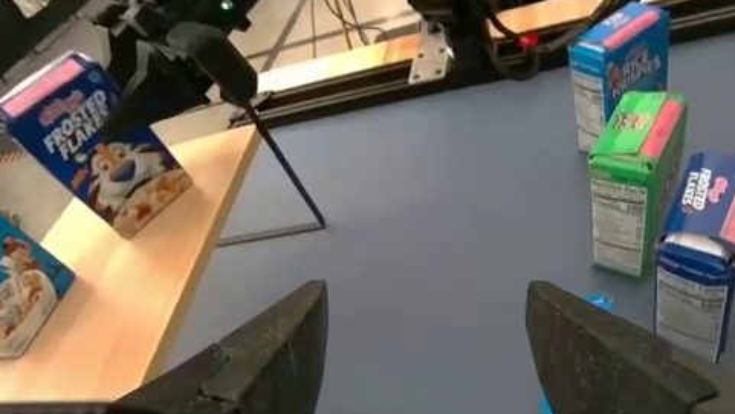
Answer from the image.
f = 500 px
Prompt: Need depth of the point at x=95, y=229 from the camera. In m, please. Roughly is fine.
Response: 0.43 m

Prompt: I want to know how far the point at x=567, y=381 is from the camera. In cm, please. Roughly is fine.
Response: 9 cm

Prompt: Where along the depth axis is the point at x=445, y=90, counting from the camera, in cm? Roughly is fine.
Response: 64 cm

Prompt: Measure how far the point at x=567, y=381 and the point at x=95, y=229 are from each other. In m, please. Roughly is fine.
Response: 0.44 m

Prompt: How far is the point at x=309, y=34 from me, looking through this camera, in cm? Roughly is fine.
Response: 315 cm

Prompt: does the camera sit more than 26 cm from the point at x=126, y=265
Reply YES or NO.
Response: YES

